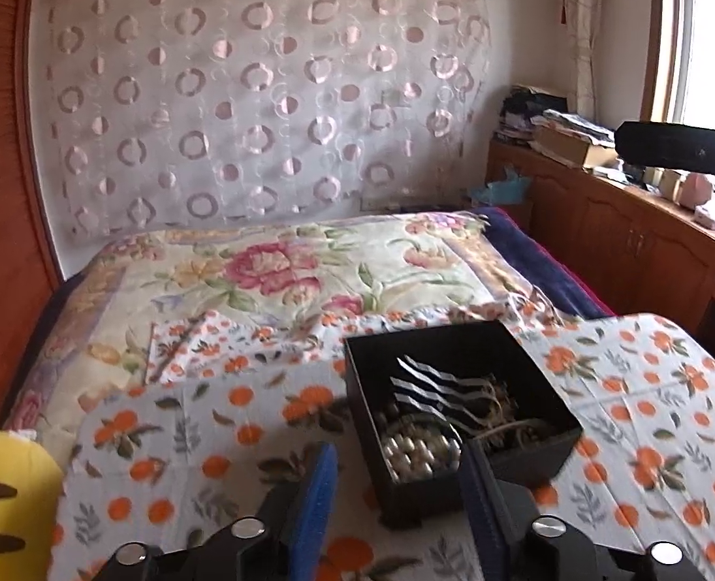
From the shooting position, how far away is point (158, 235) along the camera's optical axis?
1.257 m

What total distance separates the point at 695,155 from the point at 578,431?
173 millimetres

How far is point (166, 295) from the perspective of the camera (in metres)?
0.967

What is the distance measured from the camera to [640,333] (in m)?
0.391

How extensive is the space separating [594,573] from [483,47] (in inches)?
93.25

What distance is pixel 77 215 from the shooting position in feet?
5.622

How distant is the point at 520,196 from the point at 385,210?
0.737 meters

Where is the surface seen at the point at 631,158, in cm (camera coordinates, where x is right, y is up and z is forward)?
(10.8, 5.9, 13.0)

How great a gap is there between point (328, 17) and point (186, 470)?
6.625 ft

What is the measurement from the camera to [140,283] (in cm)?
99.1

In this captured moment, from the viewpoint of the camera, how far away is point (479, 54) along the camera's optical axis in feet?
6.115

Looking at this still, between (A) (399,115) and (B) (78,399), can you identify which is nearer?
(B) (78,399)

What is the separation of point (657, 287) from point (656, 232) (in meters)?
0.210

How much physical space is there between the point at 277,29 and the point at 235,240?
114.3 cm

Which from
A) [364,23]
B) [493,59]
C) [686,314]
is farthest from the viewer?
[493,59]

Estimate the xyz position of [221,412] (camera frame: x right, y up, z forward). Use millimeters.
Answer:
(-111, -94, 298)

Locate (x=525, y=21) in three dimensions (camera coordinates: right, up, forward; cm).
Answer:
(89.7, 161.7, 180.2)

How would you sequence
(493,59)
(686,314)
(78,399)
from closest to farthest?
(78,399)
(686,314)
(493,59)

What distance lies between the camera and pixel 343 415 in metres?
0.297

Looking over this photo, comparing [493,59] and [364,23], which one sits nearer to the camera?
[364,23]

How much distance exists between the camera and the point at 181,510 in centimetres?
22.0

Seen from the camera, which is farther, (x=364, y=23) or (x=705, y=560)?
(x=364, y=23)

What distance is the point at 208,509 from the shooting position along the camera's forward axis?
222mm
